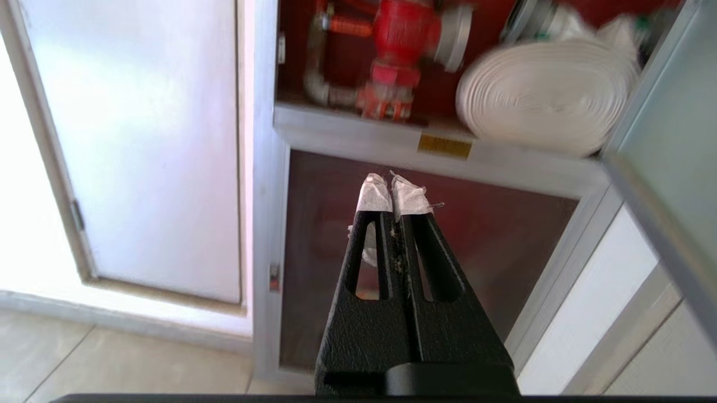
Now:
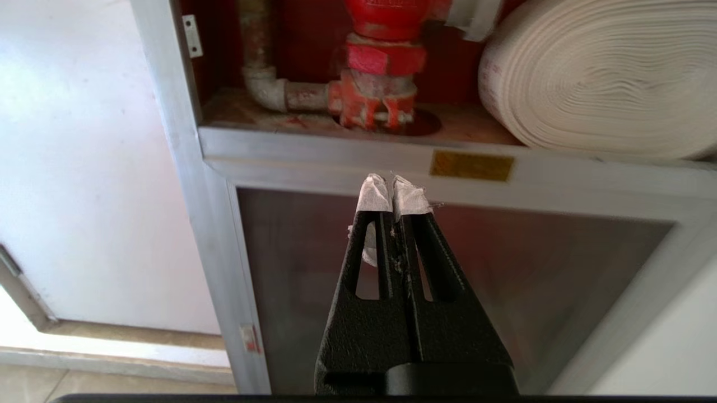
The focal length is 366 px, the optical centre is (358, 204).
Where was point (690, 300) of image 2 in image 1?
[593, 262]
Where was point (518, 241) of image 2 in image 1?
[475, 206]
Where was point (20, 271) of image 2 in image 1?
[83, 227]
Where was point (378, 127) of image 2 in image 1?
[387, 119]
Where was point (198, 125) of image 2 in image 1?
[274, 104]
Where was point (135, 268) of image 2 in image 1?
[177, 232]
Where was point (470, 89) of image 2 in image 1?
[450, 106]
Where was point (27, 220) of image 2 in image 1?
[103, 182]
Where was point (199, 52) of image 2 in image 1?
[283, 61]
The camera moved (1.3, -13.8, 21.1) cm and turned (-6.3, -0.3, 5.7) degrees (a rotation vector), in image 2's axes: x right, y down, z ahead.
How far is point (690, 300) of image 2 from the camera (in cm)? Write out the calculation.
In image 1: (593, 262)
Lens distortion: small
Without the rotation = (593, 262) rotated by (6.3, 0.3, -5.7) degrees = (596, 198)
Parallax in y = 198 - 300 = -102 px
Pixels from centre = 198 - 204 = -6 px
Depth = (focal length * move down - pixels from centre * move ahead) / parallax = (366 * (-13.8) - (-6) * 21.1) / (-102) = (-5050.8 - (-126.6)) / (-102) = -4924.2 / (-102) = 48.3 cm
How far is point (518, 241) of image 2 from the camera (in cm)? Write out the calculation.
In image 1: (475, 206)
Lens distortion: small
Without the rotation = (475, 206) rotated by (6.3, 0.3, -5.7) degrees = (476, 154)
Parallax in y = 154 - 241 = -87 px
Pixels from centre = 154 - 204 = -50 px
Depth = (focal length * move down - pixels from centre * move ahead) / parallax = (366 * (-13.8) - (-50) * 21.1) / (-87) = (-5050.8 - (-1055)) / (-87) = -3995.8 / (-87) = 45.9 cm
